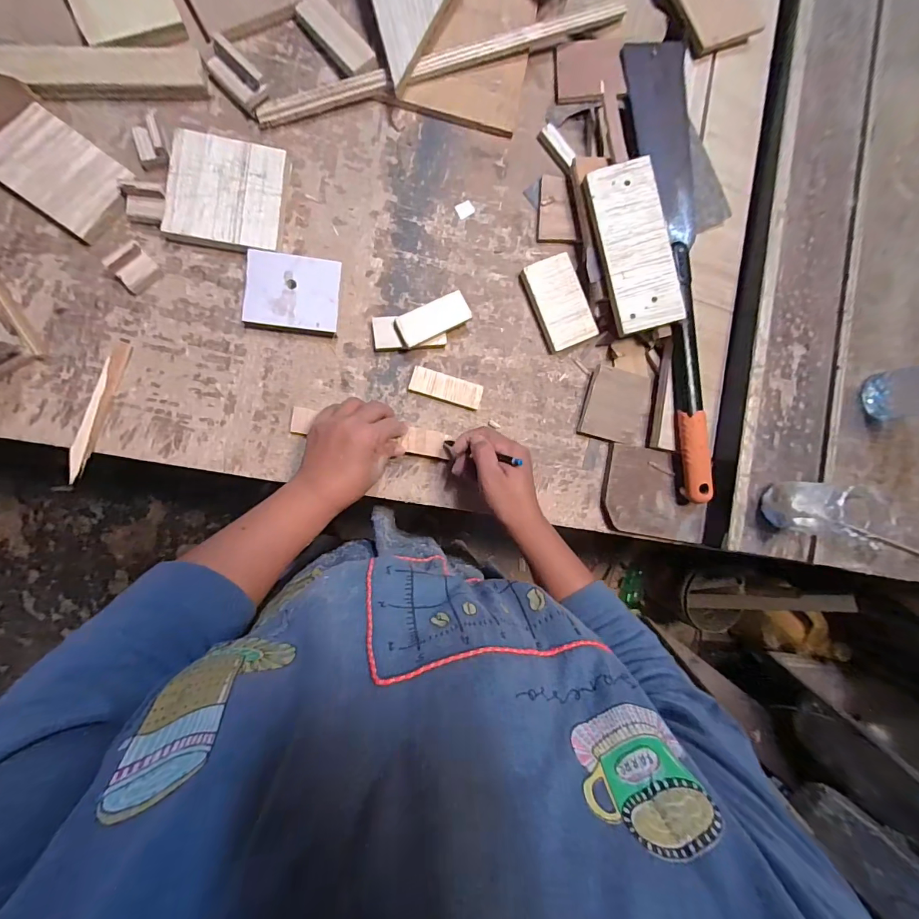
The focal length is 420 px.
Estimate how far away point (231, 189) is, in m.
0.451
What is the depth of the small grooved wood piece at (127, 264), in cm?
44.3
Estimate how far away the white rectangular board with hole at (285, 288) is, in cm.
46.8
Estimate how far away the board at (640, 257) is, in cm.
48.7
